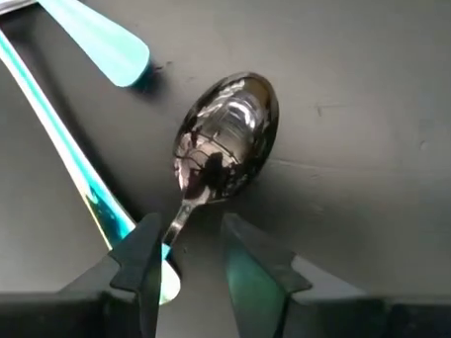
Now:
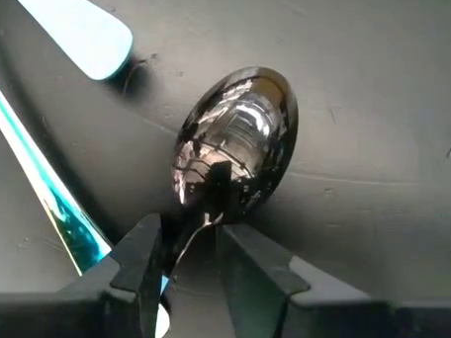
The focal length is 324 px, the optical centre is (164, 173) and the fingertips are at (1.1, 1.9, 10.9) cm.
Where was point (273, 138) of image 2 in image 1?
[258, 131]
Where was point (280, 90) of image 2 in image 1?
[266, 89]
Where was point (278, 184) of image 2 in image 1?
[261, 169]
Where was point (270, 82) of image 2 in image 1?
[258, 83]
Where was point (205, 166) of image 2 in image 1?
[203, 155]
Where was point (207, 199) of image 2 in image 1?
[203, 182]
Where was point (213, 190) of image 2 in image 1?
[209, 174]
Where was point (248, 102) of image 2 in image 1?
[240, 99]
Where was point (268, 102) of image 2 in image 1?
[256, 99]
